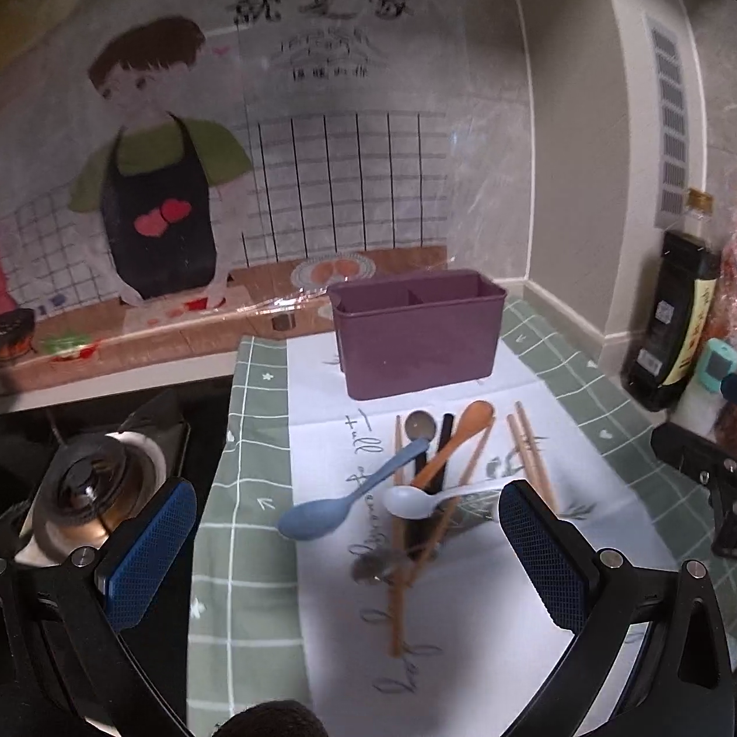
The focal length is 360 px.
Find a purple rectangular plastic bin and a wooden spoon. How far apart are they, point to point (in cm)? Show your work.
Purple rectangular plastic bin: at (408, 332), depth ≈ 35.2 cm
Wooden spoon: at (476, 419), depth ≈ 34.0 cm
Offset in the image plane ≈ 11.0 cm
Depth offset = 35.2 - 34.0 = 1.2 cm
Straight-line distance = √(offset in the image plane² + depth offset²) = √(11.0² + 1.2²) = 11.1 cm
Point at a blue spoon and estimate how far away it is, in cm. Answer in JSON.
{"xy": [314, 519], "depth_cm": 26.7}
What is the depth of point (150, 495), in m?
0.29
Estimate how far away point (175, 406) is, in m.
0.35
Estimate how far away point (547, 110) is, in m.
0.34
